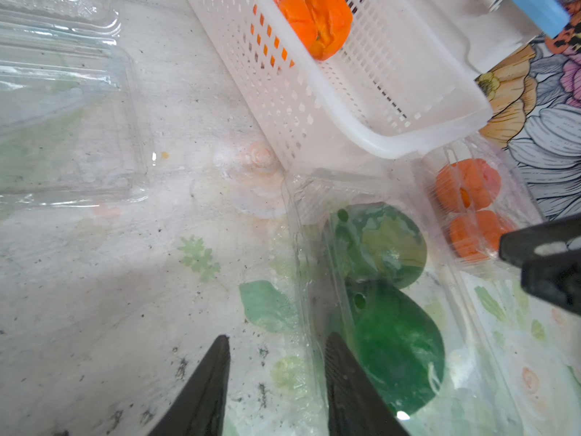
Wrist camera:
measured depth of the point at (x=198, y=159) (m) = 0.192
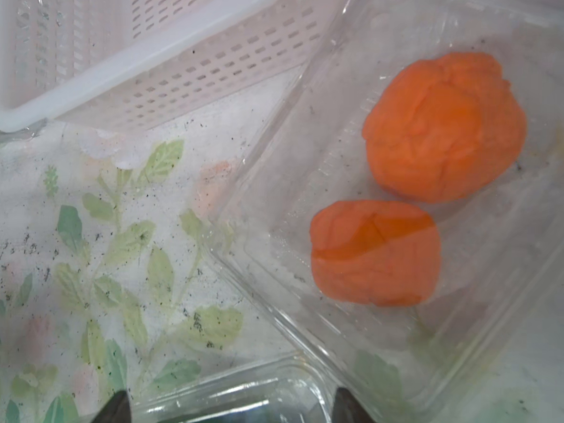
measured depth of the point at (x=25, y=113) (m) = 0.175
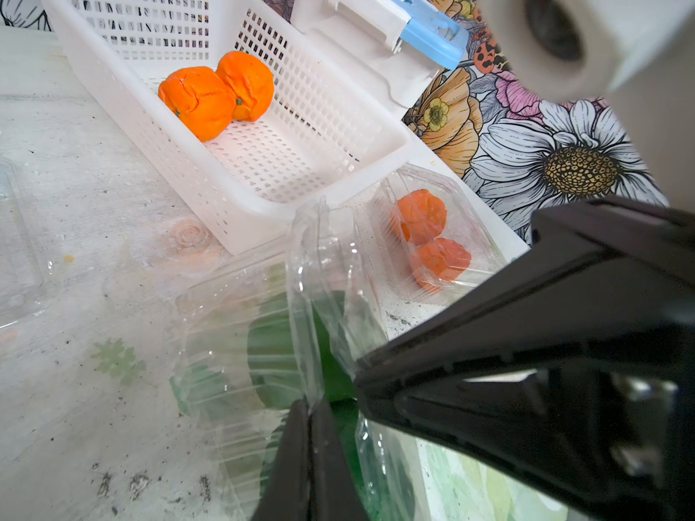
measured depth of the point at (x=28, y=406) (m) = 0.138
